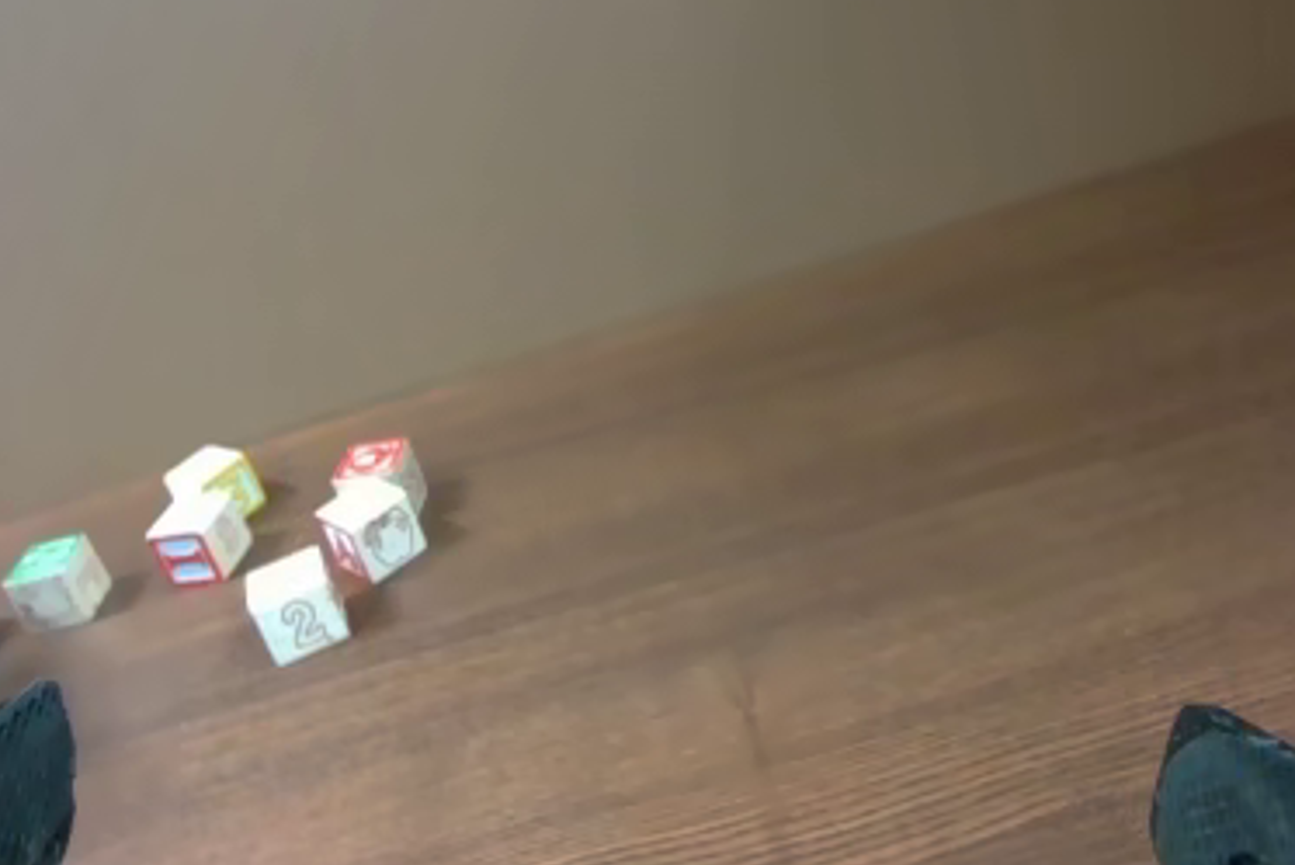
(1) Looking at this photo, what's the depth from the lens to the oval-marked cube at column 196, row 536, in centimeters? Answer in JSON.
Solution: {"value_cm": 49.9}
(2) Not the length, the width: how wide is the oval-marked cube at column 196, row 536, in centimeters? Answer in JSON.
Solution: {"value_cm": 4.0}
